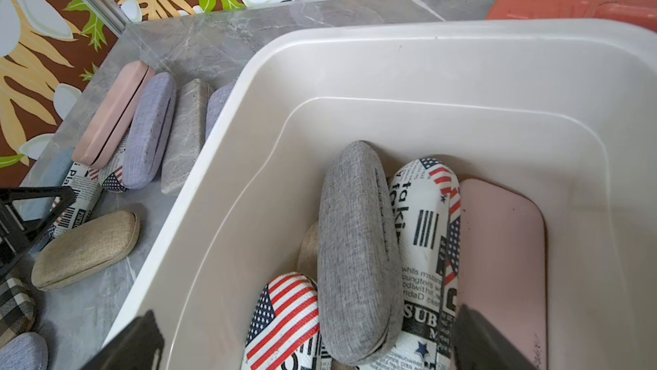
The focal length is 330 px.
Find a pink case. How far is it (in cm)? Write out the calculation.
Location: (110, 122)
Edges: (85, 164), (145, 64)
Size in the image = √((145 - 85)² + (164 - 64)²) = 117 px
Physical size ≈ 15.7 cm
Depth = focal length × physical size / size in the image = 330 × 15.7 / 117 = 44.3 cm
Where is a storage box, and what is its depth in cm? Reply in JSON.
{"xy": [570, 111], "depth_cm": 18.5}
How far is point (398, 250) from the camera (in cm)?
21.9
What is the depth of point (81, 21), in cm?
74.5
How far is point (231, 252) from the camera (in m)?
0.23
